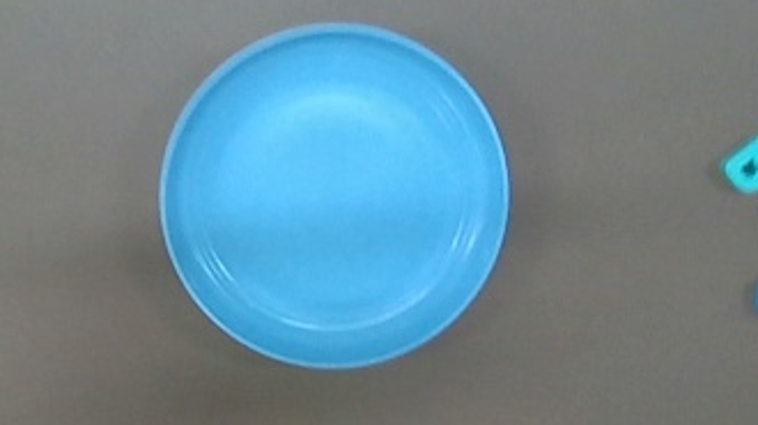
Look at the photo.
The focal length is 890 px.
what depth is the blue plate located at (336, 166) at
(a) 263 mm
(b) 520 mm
b
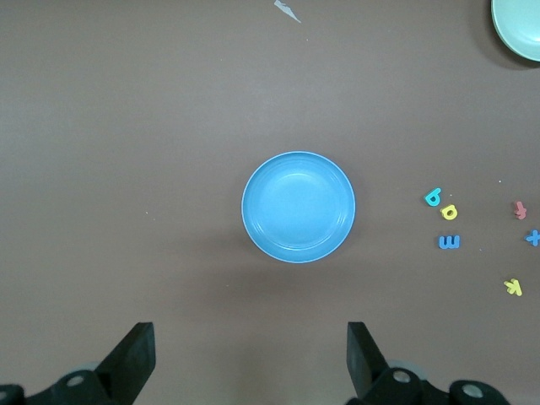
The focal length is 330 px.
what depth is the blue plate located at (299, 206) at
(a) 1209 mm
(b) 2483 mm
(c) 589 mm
c
